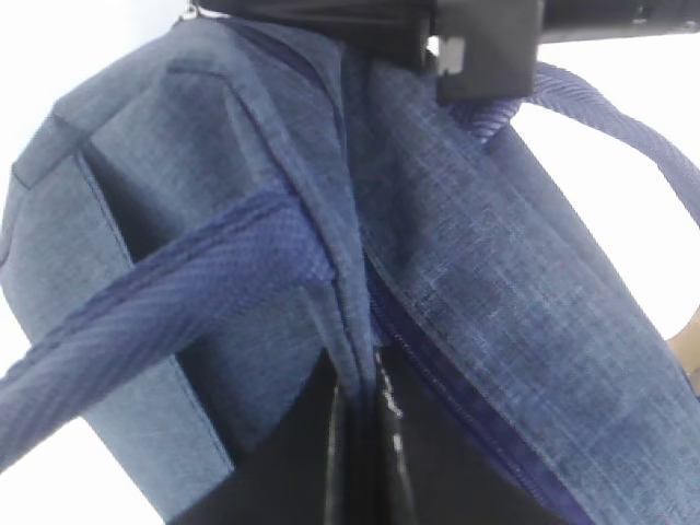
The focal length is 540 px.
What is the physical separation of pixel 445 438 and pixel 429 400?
12 millimetres

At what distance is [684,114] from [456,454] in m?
0.429

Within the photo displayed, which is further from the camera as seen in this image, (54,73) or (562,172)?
(562,172)

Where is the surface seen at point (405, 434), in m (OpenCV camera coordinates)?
(0.008, 0.029, 0.083)

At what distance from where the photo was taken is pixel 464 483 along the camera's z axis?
0.069 meters

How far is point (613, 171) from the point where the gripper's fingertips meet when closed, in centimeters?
32.3

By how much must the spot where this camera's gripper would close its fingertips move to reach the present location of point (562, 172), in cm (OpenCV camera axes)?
(13.7, -8.3, 23.7)

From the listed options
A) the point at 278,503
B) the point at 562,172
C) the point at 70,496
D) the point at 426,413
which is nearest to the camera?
the point at 278,503

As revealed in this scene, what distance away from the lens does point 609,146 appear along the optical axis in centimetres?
37.2

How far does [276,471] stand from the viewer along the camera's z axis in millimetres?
71

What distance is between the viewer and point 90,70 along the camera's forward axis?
251 millimetres

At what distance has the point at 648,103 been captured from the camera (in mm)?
394

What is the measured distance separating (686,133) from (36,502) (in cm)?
47.1

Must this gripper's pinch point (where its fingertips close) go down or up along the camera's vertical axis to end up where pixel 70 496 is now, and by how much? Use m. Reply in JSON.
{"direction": "down", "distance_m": 0.077}

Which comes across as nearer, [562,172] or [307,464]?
[307,464]

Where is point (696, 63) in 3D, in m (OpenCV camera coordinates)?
(0.266, -0.139, 0.417)

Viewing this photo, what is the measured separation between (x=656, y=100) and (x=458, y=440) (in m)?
0.404

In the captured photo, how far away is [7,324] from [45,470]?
6.7cm

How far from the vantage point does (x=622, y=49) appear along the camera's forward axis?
379 mm

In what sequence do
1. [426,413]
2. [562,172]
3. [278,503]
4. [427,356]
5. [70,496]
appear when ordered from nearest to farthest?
1. [278,503]
2. [426,413]
3. [427,356]
4. [70,496]
5. [562,172]

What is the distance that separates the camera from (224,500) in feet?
0.212

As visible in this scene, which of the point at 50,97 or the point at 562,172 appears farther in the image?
the point at 562,172

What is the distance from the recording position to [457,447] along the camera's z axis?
0.078 metres

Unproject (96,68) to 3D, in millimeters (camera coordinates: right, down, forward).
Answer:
(-118, -82, 252)

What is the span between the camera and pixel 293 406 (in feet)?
0.295

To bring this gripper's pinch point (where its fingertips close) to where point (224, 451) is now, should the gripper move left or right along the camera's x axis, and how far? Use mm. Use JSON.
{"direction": "left", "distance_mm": 32}
